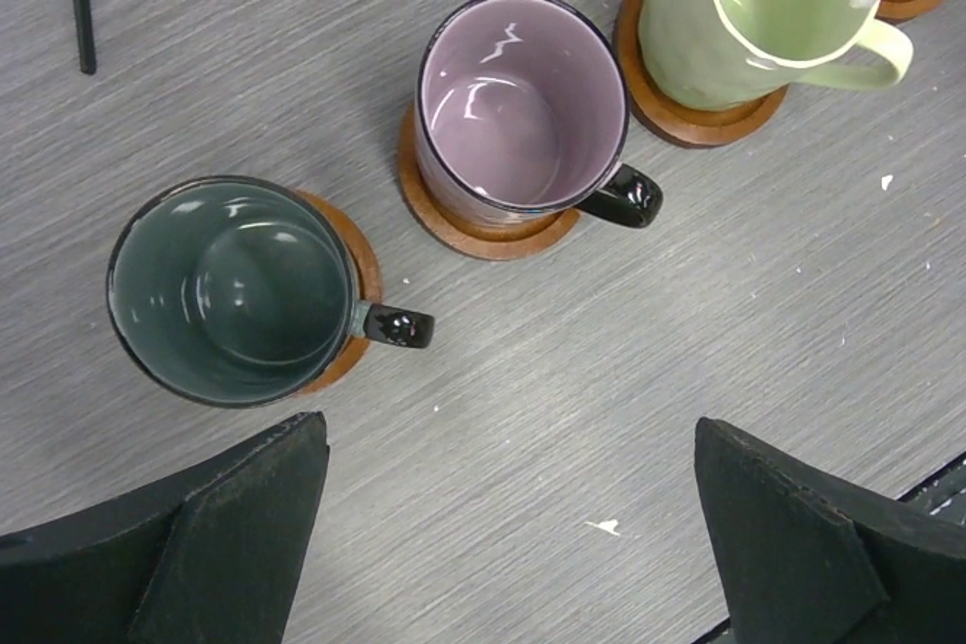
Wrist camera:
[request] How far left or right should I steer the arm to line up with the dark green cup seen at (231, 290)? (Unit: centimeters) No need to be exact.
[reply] Left: 14 cm
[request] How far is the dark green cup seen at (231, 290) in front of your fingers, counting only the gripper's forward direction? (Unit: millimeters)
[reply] 143 mm
